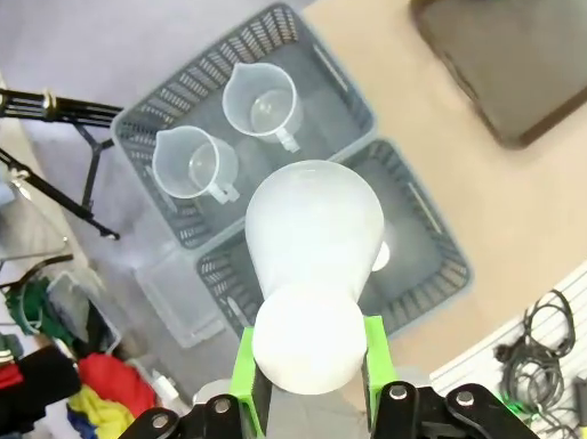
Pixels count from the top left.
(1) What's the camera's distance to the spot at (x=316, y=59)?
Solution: The camera is 590 millimetres from the spot at (x=316, y=59).
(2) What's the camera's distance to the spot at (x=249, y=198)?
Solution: The camera is 632 millimetres from the spot at (x=249, y=198).
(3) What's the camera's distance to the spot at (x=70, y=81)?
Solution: The camera is 1655 millimetres from the spot at (x=70, y=81).
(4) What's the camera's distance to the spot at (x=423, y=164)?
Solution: The camera is 603 millimetres from the spot at (x=423, y=164).
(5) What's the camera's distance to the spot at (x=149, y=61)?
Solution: The camera is 1597 millimetres from the spot at (x=149, y=61).
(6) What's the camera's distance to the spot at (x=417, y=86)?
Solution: The camera is 597 millimetres from the spot at (x=417, y=86).
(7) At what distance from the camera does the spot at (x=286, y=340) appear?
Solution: About 120 millimetres.
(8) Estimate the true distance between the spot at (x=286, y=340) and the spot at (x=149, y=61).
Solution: 1748 millimetres
